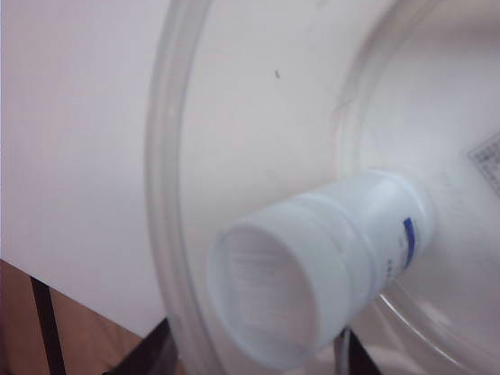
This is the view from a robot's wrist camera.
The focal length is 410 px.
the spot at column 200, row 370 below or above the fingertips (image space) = Below.
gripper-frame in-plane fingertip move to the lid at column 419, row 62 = 4.3 centimeters right; 4.5 centimeters up.
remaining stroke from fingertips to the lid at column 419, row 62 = 5.2 centimeters.
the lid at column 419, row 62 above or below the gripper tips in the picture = Above.
